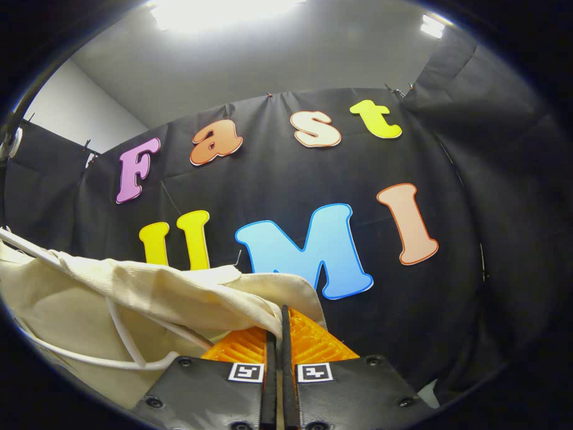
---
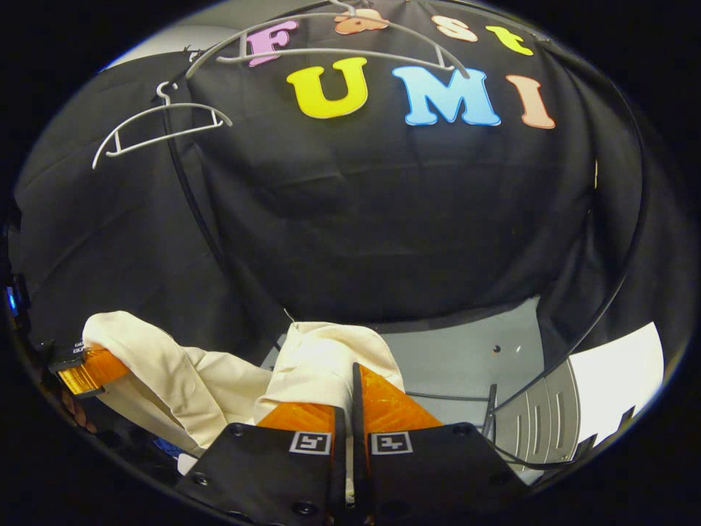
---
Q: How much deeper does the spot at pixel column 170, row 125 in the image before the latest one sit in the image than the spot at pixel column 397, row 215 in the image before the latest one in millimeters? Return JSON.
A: {"estimate_mm": 193}
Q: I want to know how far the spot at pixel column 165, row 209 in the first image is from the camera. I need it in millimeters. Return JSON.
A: {"estimate_mm": 670}
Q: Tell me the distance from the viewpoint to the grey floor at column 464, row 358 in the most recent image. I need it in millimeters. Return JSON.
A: {"estimate_mm": 1013}
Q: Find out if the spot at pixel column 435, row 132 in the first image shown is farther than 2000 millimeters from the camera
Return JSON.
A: {"estimate": false}
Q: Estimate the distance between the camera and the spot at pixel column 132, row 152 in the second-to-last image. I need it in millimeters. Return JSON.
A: {"estimate_mm": 772}
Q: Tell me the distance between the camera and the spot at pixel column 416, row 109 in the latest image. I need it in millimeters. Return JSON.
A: {"estimate_mm": 632}
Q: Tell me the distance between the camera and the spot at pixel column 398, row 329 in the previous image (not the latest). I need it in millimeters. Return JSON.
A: {"estimate_mm": 501}
